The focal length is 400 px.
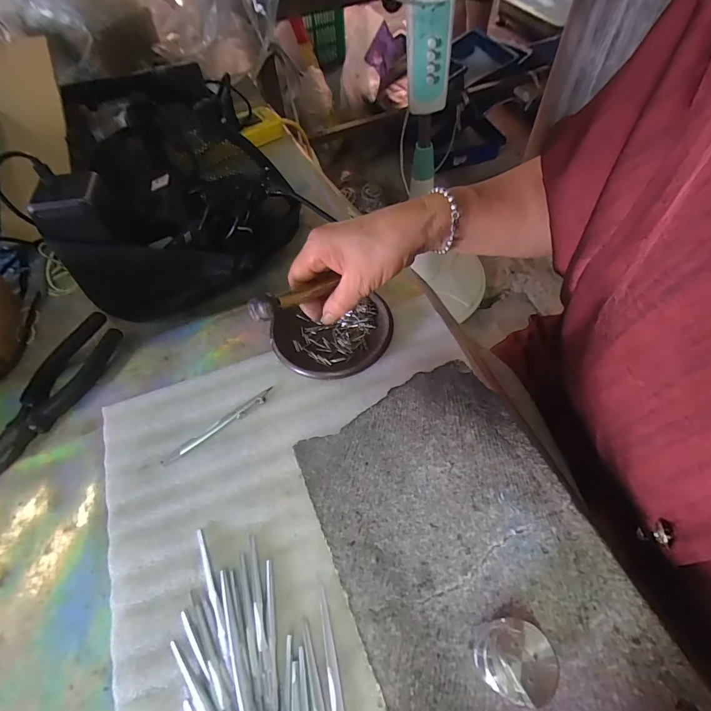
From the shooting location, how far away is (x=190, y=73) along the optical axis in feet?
2.012

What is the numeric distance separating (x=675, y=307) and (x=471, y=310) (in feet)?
2.885

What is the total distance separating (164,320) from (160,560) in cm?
24.5

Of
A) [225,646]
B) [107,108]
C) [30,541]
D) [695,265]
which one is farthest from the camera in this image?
[107,108]

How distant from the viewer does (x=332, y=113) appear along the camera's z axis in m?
1.525

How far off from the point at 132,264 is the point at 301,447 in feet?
0.889

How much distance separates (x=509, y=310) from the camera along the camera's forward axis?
1.104m

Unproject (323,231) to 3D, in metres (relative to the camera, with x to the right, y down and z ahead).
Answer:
(-0.025, -0.098, 0.313)

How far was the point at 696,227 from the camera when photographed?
0.599 feet

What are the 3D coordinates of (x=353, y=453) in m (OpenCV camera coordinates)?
(-0.001, 0.067, 0.269)

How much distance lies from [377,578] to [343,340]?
8.33 inches

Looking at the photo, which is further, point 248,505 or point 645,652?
point 248,505

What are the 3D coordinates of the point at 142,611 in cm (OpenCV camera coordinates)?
(-14.6, 17.5, 27.2)

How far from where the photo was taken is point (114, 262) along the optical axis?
0.392 metres

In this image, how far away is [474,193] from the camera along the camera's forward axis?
32.3 centimetres

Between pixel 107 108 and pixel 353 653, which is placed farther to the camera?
pixel 107 108

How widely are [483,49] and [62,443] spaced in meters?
1.831

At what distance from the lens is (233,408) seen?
353mm

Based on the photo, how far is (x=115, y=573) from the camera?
0.286 m

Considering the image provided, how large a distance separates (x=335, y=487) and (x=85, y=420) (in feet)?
0.818

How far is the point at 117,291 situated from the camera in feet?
1.381

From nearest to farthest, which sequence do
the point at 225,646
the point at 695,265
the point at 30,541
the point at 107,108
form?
1. the point at 695,265
2. the point at 225,646
3. the point at 30,541
4. the point at 107,108

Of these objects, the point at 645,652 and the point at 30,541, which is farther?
the point at 30,541
